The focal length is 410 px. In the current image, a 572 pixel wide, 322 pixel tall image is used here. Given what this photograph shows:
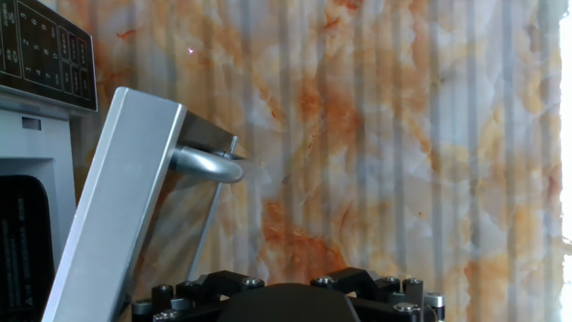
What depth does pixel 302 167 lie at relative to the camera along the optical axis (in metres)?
0.446

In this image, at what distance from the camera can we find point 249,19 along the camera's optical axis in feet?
1.458

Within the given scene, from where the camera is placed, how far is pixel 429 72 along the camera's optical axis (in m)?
0.447

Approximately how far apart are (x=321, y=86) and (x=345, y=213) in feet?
0.456

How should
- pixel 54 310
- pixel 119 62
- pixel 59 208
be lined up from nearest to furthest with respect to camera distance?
pixel 54 310, pixel 59 208, pixel 119 62

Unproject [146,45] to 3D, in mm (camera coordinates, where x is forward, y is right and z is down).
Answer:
(443, -147, -122)

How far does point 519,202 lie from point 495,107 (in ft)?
0.350

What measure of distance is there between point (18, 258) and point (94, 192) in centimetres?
28.5

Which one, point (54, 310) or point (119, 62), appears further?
point (119, 62)

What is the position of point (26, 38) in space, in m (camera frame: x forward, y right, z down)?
(0.303, -0.188, -0.089)

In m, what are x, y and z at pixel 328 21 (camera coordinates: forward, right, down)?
(0.445, 0.046, -0.148)

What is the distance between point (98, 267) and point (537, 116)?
0.452 m

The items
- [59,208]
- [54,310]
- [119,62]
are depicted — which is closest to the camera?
[54,310]

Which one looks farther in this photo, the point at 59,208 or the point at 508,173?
the point at 508,173

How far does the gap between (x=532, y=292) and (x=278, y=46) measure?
1.258 ft

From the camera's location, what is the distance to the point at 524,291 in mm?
449

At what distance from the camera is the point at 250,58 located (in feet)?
1.460

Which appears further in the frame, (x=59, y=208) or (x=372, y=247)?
(x=372, y=247)

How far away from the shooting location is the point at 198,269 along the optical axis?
1.465 feet

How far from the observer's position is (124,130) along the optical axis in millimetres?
177

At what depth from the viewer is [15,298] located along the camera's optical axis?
0.398 meters

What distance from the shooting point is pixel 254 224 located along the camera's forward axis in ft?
1.466

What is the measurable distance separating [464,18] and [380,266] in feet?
0.919
